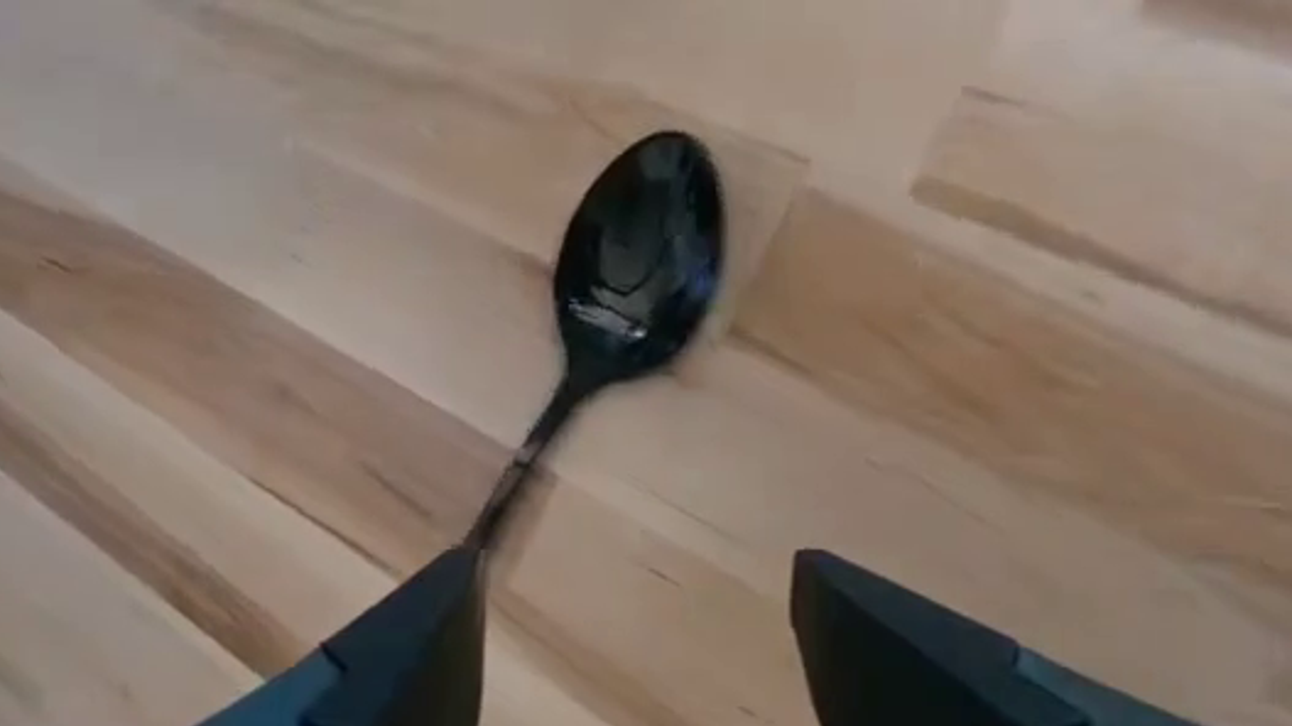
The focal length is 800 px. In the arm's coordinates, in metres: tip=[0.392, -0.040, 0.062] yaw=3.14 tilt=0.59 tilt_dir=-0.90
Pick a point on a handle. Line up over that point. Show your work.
Handle: at (511, 481)
Where the gripper would land: (754, 555)
Gap right in the image ~ -0.057 m
Gap up in the image ~ 0.016 m
Image right, in the arm's axes = (cos(yaw), sin(yaw)) = (cos(3.14), sin(3.14)) = (-1.000, 0.002)
Image up, in the arm's axes = (-sin(yaw), cos(yaw)) = (-0.002, -1.000)
Move = gap right * image right + gap up * image up = -0.057 * (-1.000, 0.002) + 0.016 * (-0.002, -1.000) = (0.057, -0.016) m
New position = tip + move = (0.392, -0.040) + (0.057, -0.016) = (0.449, -0.056) m
Length of the move = sqrt(0.057**2 + (-0.016)**2) = 0.059 m
Lined up to begin with (within 0.02 m)? 0.059 >= 0.02, so no
